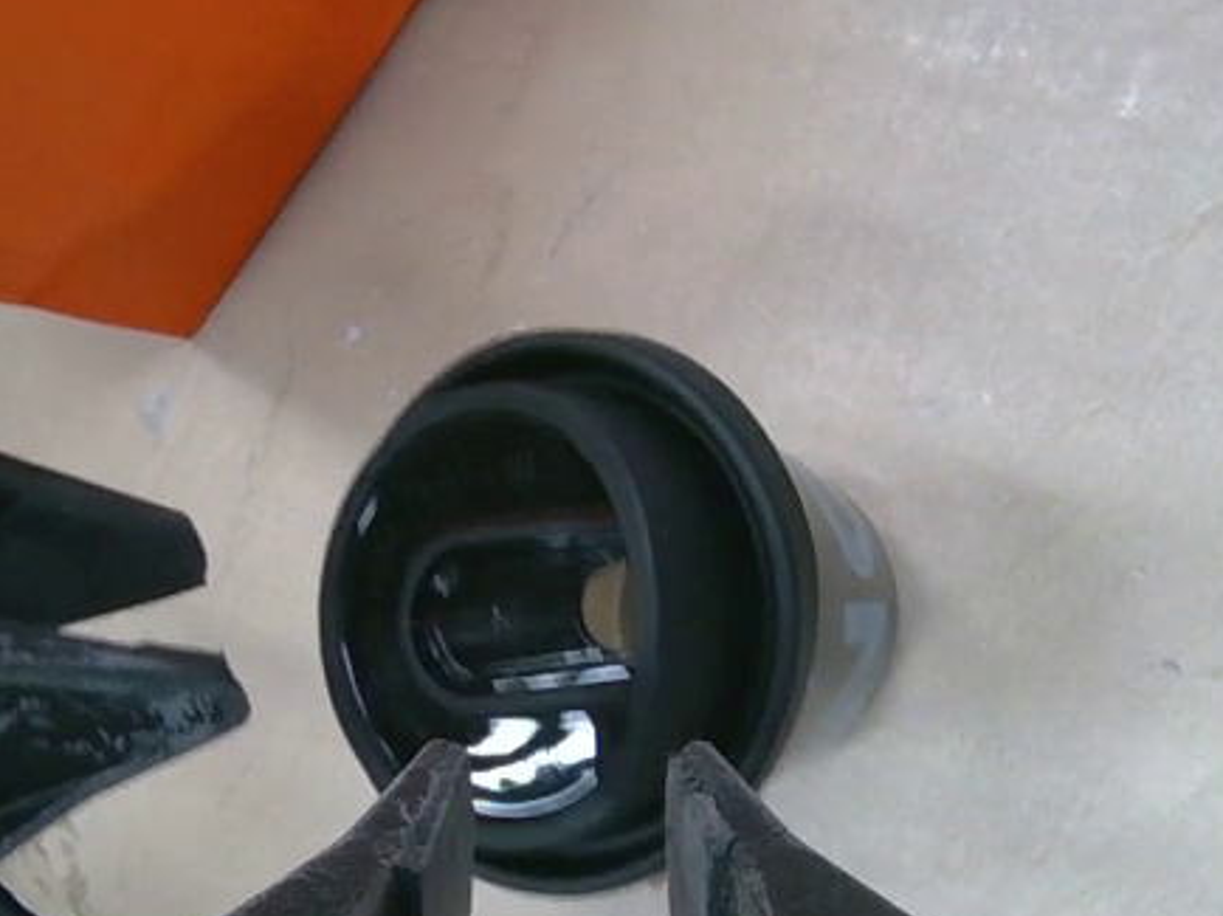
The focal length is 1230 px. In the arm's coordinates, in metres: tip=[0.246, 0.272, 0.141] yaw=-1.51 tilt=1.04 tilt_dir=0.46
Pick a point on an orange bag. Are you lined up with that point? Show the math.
Orange bag: pixel (15, 125)
Spot straight below the gripper: (912, 721)
Error right in the image ≈ -0.180 m
Error up in the image ≈ 0.138 m
Image right, in the arm's axes = (cos(yaw), sin(yaw)) = (cos(-1.51), sin(-1.51)) = (0.061, -0.998)
Image up, in the arm's axes = (-sin(yaw), cos(yaw)) = (0.998, 0.061)
Move = error right × image right + error up × image up = -0.180 × (0.061, -0.998) + 0.138 × (0.998, 0.061) = (0.127, 0.188) m
Target = tip + move = (0.246, 0.272) + (0.127, 0.188) = (0.373, 0.460) m
Distance to move = √(0.127² + 0.188²) = 0.227 m
Lined up (within 0.02 m)? 0.227 ≥ 0.02, so no
